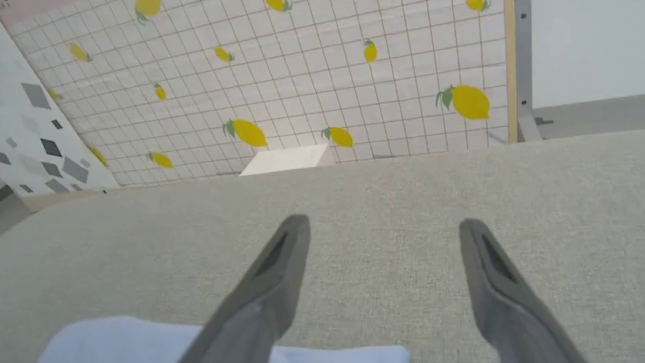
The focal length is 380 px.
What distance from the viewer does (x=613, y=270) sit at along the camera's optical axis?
0.216 metres

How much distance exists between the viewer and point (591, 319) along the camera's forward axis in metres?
0.196

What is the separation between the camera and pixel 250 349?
71 mm

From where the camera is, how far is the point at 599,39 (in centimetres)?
81.7

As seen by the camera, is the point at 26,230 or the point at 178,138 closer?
the point at 26,230

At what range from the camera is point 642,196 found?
259 mm

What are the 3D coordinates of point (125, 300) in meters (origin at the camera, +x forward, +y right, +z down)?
(0.351, -0.172, 0.105)

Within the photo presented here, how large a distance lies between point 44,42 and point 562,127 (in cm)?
140.9

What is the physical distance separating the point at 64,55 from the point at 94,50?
0.108 meters

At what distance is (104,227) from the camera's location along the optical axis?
498 mm

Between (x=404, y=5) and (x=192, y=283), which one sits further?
(x=404, y=5)

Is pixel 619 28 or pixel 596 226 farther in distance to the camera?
pixel 619 28

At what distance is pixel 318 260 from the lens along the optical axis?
1.017 ft

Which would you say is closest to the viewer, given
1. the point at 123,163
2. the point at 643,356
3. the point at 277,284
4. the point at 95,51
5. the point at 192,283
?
the point at 277,284

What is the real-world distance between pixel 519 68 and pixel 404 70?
0.285m

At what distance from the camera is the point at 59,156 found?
136.7cm

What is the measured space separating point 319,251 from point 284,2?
2.245 ft

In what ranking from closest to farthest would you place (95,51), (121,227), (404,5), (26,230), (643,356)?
(643,356) → (121,227) → (26,230) → (404,5) → (95,51)

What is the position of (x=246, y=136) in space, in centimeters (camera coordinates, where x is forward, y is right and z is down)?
(108.6, -20.6, -12.2)

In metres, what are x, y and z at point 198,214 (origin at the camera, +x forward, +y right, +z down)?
(0.445, -0.137, 0.038)

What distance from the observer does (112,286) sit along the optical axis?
37.6cm

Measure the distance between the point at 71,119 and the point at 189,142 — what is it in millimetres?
395

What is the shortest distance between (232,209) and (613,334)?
358 millimetres
